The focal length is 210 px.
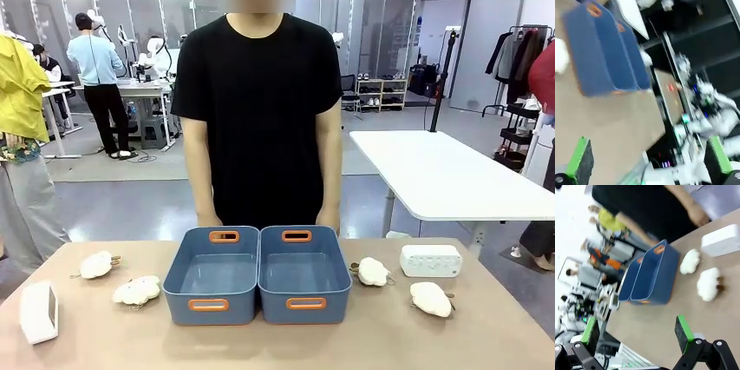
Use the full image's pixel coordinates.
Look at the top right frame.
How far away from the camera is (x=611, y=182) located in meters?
0.51

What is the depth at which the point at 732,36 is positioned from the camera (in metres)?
4.17

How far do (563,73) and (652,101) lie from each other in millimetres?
719

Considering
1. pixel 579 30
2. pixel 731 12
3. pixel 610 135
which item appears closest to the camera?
pixel 579 30

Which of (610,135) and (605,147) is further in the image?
(610,135)

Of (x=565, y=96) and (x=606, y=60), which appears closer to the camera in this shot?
(x=565, y=96)

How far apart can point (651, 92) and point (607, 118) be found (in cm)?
57.8

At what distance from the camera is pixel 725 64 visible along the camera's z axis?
169.03 inches

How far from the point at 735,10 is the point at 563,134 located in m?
4.41

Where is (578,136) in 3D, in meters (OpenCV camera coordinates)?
(-0.159, 0.103, 0.455)

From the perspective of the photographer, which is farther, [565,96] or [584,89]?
[584,89]

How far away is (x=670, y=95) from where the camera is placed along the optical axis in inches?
94.98

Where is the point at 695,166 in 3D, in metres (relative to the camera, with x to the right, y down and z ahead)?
(0.243, 0.376, 0.985)

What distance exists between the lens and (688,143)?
2.44 m

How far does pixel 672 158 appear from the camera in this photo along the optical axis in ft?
7.13

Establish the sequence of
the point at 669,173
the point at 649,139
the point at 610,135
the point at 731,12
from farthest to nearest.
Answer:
the point at 731,12
the point at 669,173
the point at 649,139
the point at 610,135

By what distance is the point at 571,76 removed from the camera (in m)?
0.50

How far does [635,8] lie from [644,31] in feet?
0.82

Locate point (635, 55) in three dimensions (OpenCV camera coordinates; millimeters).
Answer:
(-53, -155, 868)

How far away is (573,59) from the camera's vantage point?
51.8cm

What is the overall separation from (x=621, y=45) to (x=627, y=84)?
0.13 meters

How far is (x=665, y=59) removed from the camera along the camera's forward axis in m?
4.45

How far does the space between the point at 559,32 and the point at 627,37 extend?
1.354 feet
